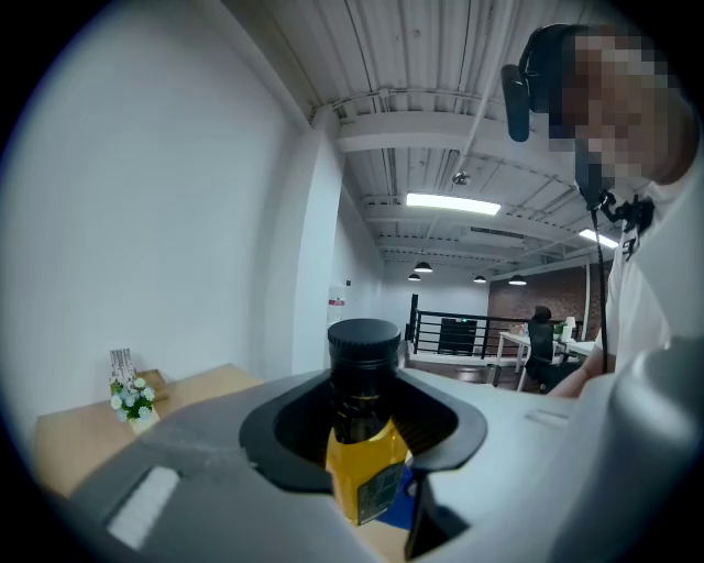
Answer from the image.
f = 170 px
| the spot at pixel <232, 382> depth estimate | 24.1 inches. |
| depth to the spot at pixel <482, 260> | 175.6 inches. |
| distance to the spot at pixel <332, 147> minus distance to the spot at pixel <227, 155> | 25.2 inches. |
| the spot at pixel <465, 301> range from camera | 184.0 inches. |
